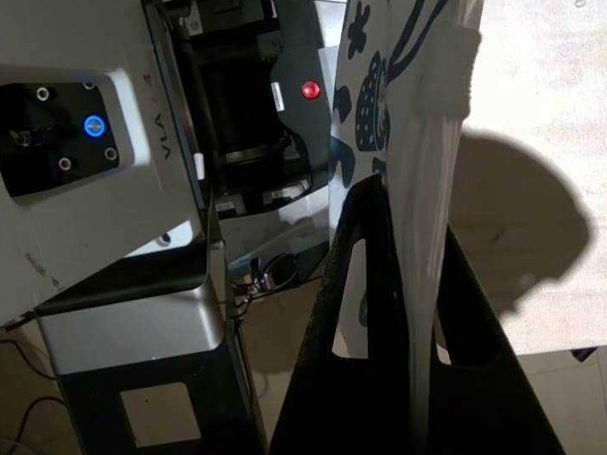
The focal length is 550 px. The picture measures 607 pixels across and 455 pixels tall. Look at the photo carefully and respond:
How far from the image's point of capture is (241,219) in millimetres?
871

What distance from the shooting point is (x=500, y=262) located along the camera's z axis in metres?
0.28

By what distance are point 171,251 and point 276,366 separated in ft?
2.79

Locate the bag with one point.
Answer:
(403, 35)

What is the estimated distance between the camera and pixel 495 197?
270 millimetres

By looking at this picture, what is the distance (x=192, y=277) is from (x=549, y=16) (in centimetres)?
30.7

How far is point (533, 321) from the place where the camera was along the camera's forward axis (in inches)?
11.14

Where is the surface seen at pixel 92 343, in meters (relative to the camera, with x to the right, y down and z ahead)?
(-0.168, 0.092, 0.449)

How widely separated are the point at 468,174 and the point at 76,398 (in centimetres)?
37.5

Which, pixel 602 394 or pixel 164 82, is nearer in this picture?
pixel 164 82

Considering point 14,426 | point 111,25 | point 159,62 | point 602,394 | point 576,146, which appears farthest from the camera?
point 14,426

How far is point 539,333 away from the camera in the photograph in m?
0.28

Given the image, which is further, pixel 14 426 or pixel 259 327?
pixel 14 426

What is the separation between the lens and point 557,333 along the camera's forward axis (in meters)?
0.28

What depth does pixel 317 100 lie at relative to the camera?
2.607ft

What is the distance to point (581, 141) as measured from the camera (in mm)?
255

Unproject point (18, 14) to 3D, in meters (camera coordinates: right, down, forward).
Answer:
(-0.133, -0.100, 0.260)

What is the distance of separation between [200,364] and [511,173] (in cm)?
29.2
